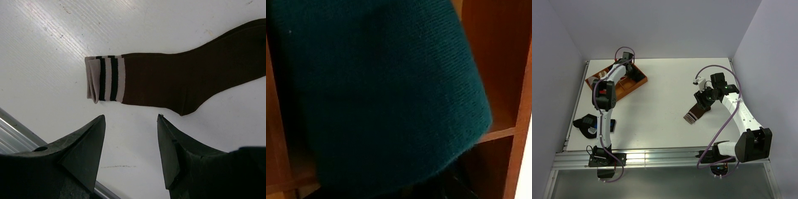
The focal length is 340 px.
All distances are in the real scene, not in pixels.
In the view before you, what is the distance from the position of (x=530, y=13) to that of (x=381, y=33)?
0.049 meters

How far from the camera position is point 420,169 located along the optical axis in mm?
90

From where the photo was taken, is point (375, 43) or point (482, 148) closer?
point (375, 43)

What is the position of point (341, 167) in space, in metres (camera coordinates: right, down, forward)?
(-0.016, 0.020, 0.096)

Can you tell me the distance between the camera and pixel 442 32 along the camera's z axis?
3.50 inches

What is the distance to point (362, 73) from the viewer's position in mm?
89

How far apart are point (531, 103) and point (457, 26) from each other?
4.2 cm

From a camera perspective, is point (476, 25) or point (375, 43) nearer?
point (375, 43)

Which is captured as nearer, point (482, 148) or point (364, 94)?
point (364, 94)

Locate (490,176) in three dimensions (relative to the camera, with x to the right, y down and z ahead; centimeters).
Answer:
(3.7, 3.1, 13.3)

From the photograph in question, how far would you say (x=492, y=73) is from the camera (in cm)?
12.3

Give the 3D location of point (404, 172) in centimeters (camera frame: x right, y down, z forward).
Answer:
(0.1, 2.0, 9.1)

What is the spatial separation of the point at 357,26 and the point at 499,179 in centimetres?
8.1

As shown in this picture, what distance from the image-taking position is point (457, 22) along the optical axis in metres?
0.094

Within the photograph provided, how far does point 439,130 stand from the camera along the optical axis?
89 mm

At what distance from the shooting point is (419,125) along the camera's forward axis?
89 mm

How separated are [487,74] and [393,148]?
5.4 centimetres

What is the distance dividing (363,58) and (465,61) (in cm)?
2.8

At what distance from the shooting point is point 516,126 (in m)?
0.113

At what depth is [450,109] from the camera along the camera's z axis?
0.293 feet
